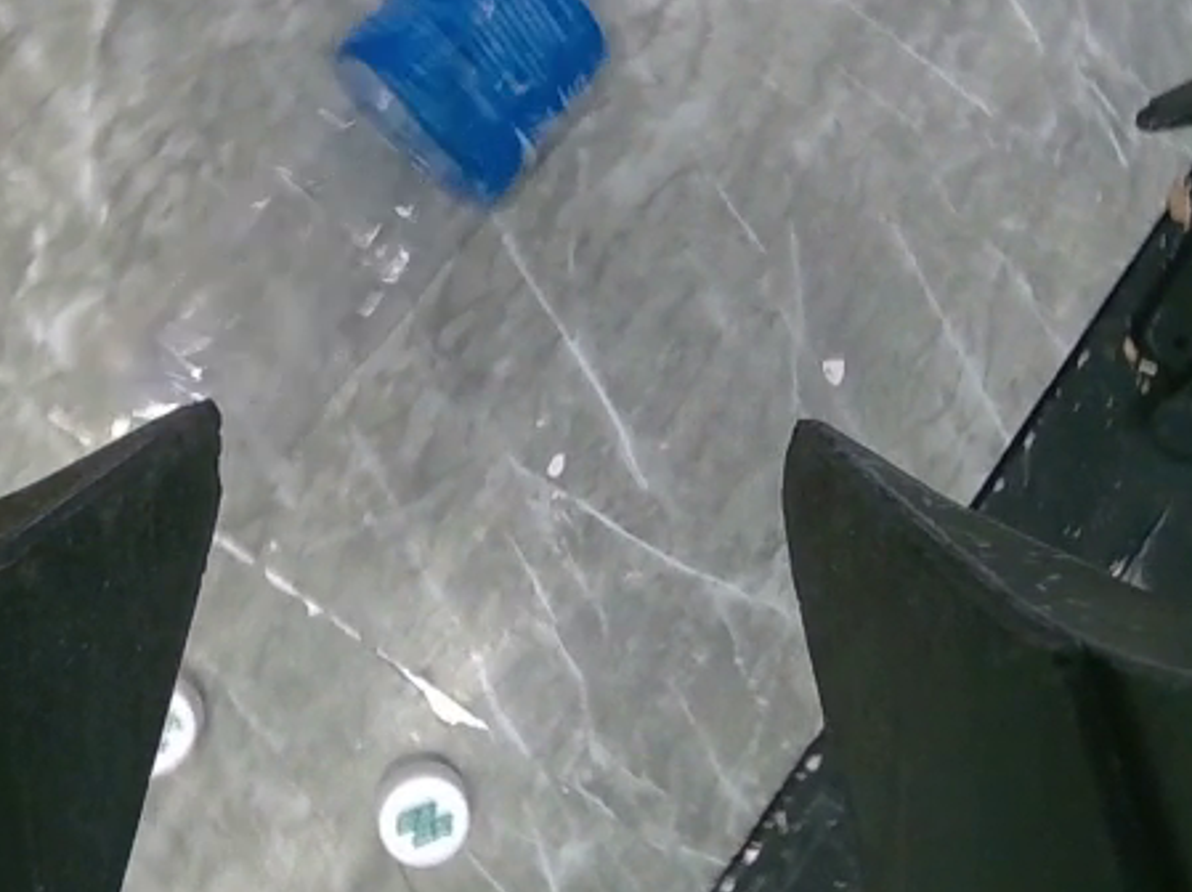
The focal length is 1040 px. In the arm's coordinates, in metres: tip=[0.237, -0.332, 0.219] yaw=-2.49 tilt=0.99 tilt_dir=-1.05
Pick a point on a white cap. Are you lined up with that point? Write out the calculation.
White cap: pixel (426, 800)
Going straight down, the gripper lands at: (412, 421)
Gap right in the image ≈ 0.007 m
Gap up in the image ≈ -0.121 m
Image right, in the arm's axes = (cos(yaw), sin(yaw)) = (cos(-2.49), sin(-2.49)) = (-0.795, -0.606)
Image up, in the arm's axes = (-sin(yaw), cos(yaw)) = (0.606, -0.795)
Move = gap right × image right + gap up × image up = 0.007 × (-0.795, -0.606) + (-0.121) × (0.606, -0.795) = (-0.079, 0.092) m
New position = tip + move = (0.237, -0.332) + (-0.079, 0.092) = (0.158, -0.240) m
Length of the move = √((-0.079)² + 0.092²) = 0.121 m
Lined up (within 0.02 m)? 0.121 ≥ 0.02, so no
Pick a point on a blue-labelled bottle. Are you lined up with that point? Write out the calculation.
Blue-labelled bottle: pixel (479, 49)
Going straight down, the gripper lands at: (412, 421)
Gap right in the image ≈ 0.012 m
Gap up in the image ≈ 0.105 m
Image right, in the arm's axes = (cos(yaw), sin(yaw)) = (cos(-2.49), sin(-2.49)) = (-0.795, -0.606)
Image up, in the arm's axes = (-sin(yaw), cos(yaw)) = (0.606, -0.795)
Move = gap right × image right + gap up × image up = 0.012 × (-0.795, -0.606) + 0.105 × (0.606, -0.795) = (0.054, -0.091) m
New position = tip + move = (0.237, -0.332) + (0.054, -0.091) = (0.291, -0.423) m
Length of the move = √(0.054² + (-0.091)²) = 0.106 m
Lined up (within 0.02 m)? 0.106 ≥ 0.02, so no
